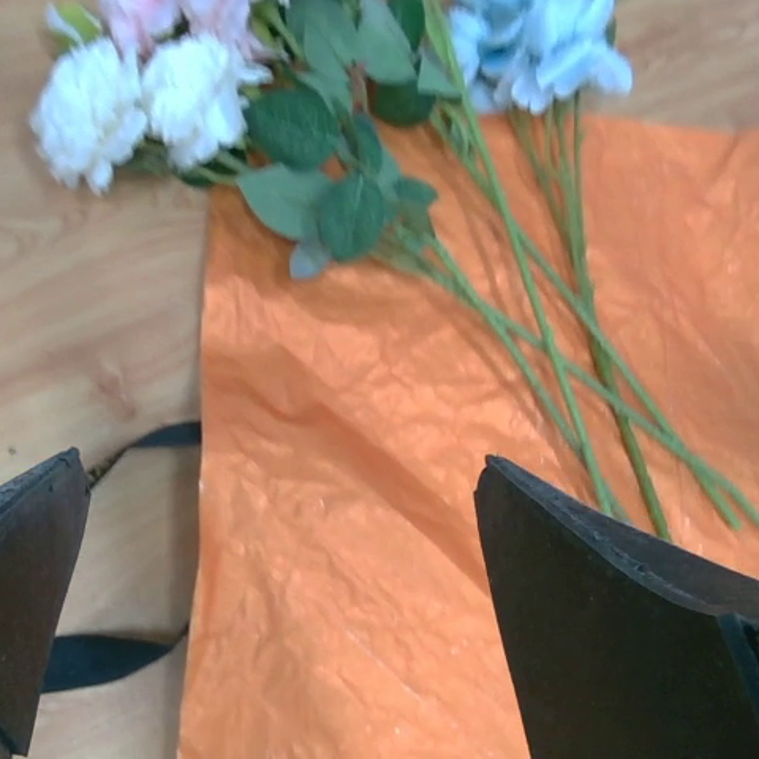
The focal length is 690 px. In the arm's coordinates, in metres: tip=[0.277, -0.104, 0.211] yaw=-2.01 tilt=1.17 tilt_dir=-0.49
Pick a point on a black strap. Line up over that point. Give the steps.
Black strap: at (95, 657)
Where the gripper would land: (237, 524)
Offset right in the picture: about -0.063 m
Offset up in the picture: about -0.061 m
Picture right, in the arm's axes = (cos(yaw), sin(yaw)) = (cos(-2.01), sin(-2.01)) = (-0.425, -0.905)
Picture up, in the arm's axes = (-sin(yaw), cos(yaw)) = (0.905, -0.425)
Move = offset right * picture right + offset up * picture up = -0.063 * (-0.425, -0.905) + (-0.061) * (0.905, -0.425) = (-0.028, 0.083) m
Target = tip + move = (0.277, -0.104) + (-0.028, 0.083) = (0.249, -0.021) m
Distance to move = sqrt((-0.028)^2 + 0.083^2) = 0.088 m
Lined up to begin with (within 0.02 m)? 0.088 >= 0.02, so no
